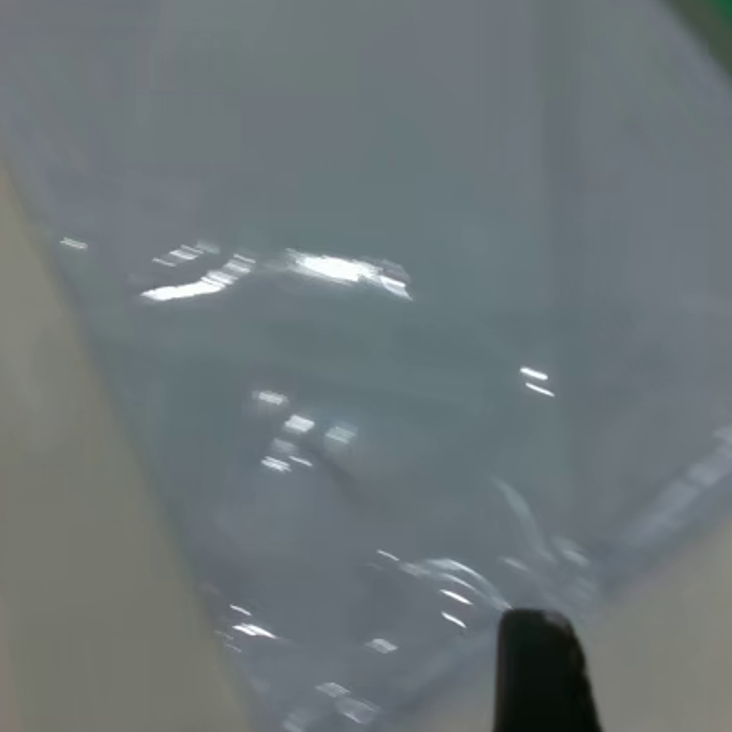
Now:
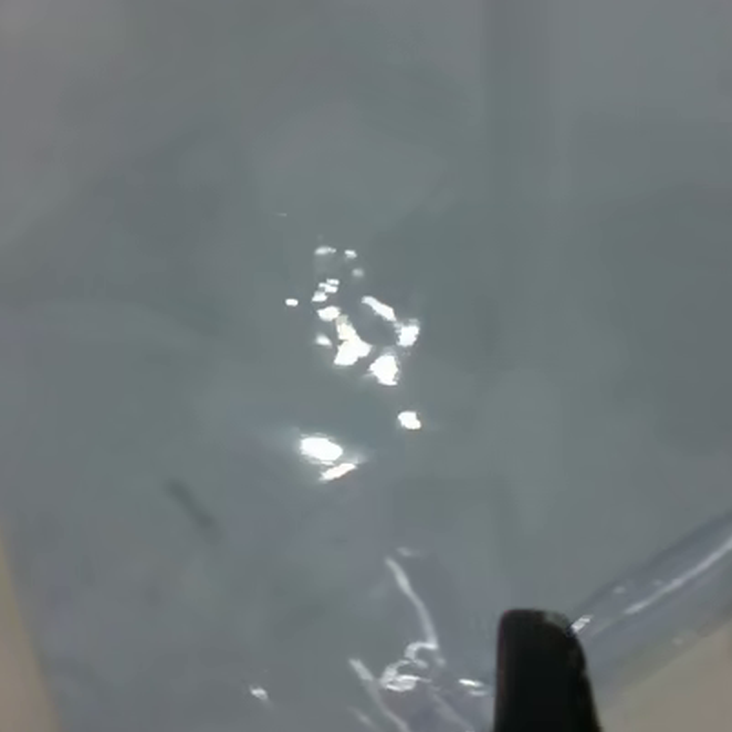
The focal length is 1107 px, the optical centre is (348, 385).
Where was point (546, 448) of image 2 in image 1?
[591, 400]
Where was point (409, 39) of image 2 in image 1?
[479, 114]
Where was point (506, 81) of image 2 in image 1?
[555, 145]
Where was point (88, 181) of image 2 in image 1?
[208, 217]
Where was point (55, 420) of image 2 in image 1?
[180, 403]
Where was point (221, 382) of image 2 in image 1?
[329, 366]
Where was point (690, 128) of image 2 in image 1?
[690, 179]
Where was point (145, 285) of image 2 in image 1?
[261, 295]
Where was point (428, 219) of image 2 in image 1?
[497, 242]
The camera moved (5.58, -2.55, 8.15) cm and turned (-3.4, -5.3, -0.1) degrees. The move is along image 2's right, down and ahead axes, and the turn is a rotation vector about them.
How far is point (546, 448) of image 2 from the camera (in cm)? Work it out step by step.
Match in image 1: (591, 400)
Lens distortion: small
Without the rotation = (591, 400) rotated by (3.4, 5.3, 0.1) degrees = (701, 334)
Disparity in x = 701 - 546 = 155 px
Pixels from centre = 701 - 348 = 353 px
Depth = (focal length × move right - pixels from centre × move ahead) / disparity = (1107 × 5.58 - 353 × 8.15) / 155 = (6177.06 - 2876.95) / 155 = 3300.11 / 155 = 21.3 cm
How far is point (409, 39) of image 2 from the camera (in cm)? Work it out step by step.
Match in image 1: (479, 114)
Lens distortion: small
Without the rotation = (479, 114) rotated by (3.4, 5.3, 0.1) degrees = (588, 39)
Disparity in x = 588 - 409 = 179 px
Pixels from centre = 588 - 348 = 240 px
Depth = (focal length × move right - pixels from centre × move ahead) / disparity = (1107 × 5.58 - 240 × 8.15) / 179 = (6177.06 - 1956) / 179 = 4221.06 / 179 = 23.6 cm
